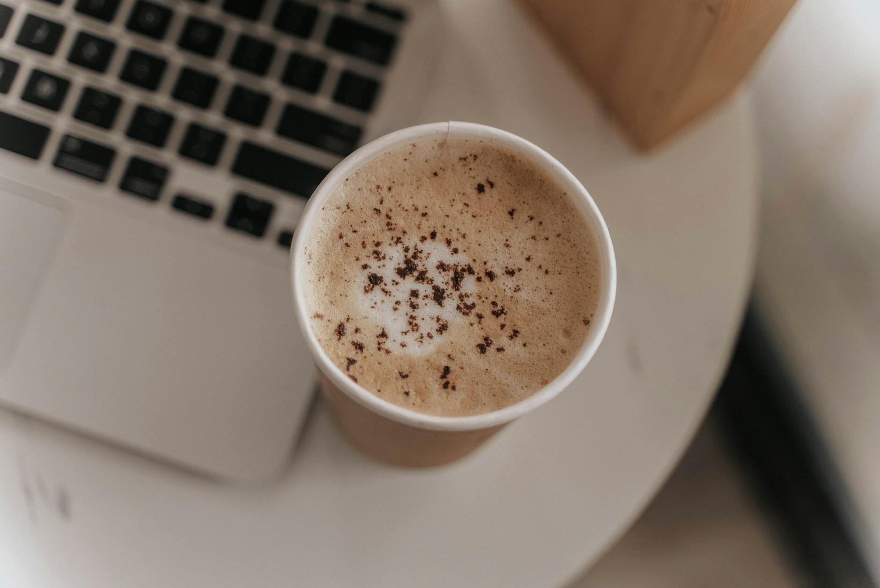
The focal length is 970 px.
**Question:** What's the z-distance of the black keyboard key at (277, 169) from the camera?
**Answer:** Depth: 33.2 cm.

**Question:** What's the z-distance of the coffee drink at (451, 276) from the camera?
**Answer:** Depth: 26.8 cm.

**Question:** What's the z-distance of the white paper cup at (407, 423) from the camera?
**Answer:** Depth: 24.4 cm.

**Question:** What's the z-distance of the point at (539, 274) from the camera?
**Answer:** Depth: 26.8 cm.

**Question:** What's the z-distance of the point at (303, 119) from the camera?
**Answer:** Depth: 33.4 cm.

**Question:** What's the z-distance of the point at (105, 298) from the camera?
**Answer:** Depth: 33.2 cm.

